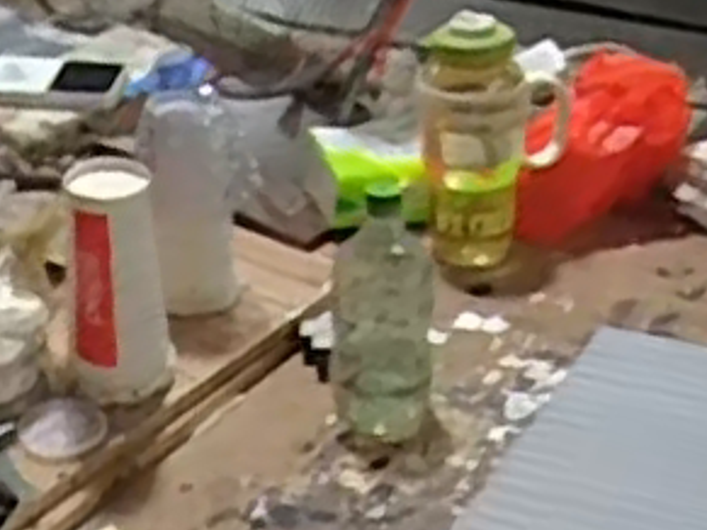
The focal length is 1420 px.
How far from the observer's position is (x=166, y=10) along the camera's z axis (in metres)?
1.522

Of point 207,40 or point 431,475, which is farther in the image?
point 207,40

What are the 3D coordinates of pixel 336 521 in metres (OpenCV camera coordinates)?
(-0.012, 0.180, 0.994)

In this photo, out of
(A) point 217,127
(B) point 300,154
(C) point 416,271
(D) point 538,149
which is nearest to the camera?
(C) point 416,271

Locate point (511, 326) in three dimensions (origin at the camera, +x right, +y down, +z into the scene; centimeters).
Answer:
(13.1, 5.2, 117.9)

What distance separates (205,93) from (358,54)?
351 millimetres

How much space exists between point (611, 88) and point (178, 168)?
1.345 feet

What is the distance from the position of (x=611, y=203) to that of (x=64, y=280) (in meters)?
0.496

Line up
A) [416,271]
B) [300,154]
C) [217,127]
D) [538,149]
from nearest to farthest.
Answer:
[416,271], [217,127], [538,149], [300,154]

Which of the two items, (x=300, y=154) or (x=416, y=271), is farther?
(x=300, y=154)

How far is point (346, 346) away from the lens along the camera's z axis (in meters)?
1.046

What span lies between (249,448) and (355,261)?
0.161 metres

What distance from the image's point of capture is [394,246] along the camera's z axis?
1.016 metres

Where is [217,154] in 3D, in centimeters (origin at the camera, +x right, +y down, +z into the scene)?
(-10.8, -8.8, 112.9)

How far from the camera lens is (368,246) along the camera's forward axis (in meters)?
1.039

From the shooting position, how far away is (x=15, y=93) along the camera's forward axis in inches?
52.64

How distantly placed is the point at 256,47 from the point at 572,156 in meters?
0.447

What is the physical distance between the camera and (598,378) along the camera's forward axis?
36.83 inches

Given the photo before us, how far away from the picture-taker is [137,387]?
1.050m

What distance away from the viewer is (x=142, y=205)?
1012 mm

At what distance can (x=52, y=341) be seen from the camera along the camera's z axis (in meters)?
1.113

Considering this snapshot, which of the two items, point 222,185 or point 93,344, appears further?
point 222,185

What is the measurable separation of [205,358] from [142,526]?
16.4 cm
